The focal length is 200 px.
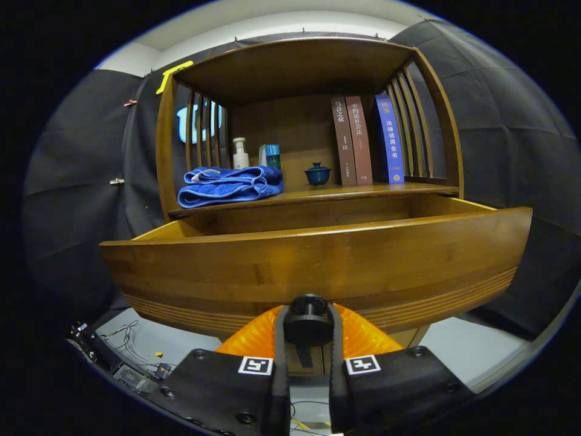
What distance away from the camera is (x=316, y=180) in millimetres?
512

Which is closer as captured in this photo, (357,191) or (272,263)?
(272,263)

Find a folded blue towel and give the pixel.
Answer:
(230, 184)

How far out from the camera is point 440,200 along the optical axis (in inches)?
10.82

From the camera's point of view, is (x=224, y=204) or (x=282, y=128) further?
(x=282, y=128)

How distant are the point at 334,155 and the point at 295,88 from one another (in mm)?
288

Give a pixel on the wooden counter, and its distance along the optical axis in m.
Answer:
(366, 193), 0.279 m

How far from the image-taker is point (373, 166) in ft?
1.74

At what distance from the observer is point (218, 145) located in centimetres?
53.9

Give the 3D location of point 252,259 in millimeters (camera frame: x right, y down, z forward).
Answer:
(-29, 35, 144)

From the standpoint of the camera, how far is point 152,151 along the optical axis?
0.95 metres

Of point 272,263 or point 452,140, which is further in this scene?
point 452,140

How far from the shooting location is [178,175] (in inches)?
38.83

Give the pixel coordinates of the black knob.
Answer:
(308, 321)

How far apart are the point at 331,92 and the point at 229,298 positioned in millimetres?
705

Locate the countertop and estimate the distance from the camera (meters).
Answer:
[318,195], 0.296 meters

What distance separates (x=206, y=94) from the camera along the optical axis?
43.2cm

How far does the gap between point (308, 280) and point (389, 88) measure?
0.64 m

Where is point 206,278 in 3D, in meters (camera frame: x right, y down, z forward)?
(-0.073, 0.058, 0.152)

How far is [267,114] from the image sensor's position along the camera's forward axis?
0.58 m

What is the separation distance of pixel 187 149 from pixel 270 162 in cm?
21.9
